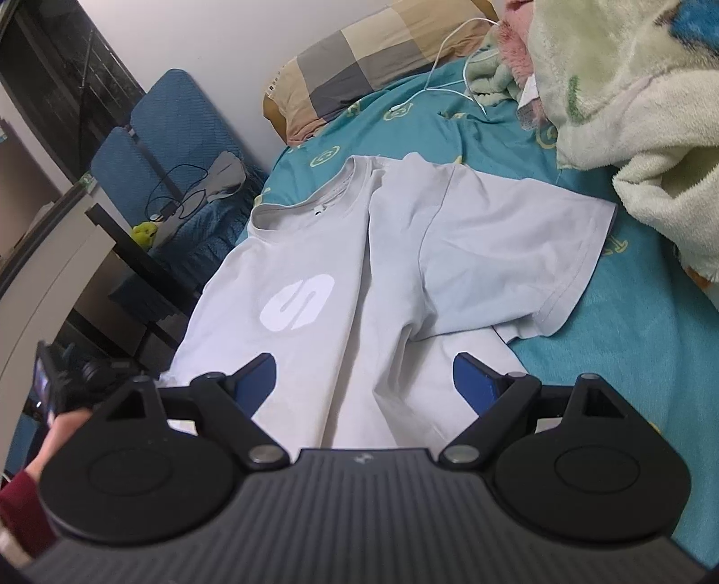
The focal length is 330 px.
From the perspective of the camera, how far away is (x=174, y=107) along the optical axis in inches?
43.12

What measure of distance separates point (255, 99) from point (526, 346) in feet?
4.24

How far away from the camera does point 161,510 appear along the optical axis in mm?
36

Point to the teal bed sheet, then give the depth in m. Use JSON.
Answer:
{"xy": [620, 324], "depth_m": 0.175}

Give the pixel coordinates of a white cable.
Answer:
(427, 89)

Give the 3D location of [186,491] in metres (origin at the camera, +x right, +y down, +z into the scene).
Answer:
(-0.030, 0.035, 0.042)

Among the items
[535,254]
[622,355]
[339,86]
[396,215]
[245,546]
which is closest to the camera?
[245,546]

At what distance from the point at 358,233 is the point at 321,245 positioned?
0.184 feet

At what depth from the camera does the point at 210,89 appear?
1.08m

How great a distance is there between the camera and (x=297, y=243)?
0.42 metres

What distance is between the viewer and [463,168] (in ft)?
1.10

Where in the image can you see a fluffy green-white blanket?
[629, 103]

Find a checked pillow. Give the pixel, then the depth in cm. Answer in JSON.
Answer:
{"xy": [373, 68], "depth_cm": 73.8}

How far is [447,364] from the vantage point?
21.0 cm

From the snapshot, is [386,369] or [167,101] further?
[167,101]

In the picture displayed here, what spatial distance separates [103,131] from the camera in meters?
1.24

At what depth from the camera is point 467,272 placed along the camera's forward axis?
24.3 cm

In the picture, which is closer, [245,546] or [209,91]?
[245,546]

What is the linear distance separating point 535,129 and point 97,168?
172.5 cm

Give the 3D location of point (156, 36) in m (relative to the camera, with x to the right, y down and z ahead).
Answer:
(-0.861, -1.006, 0.884)

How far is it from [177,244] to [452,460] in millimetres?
1190

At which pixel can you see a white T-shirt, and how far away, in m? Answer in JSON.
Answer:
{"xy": [360, 252], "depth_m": 0.324}
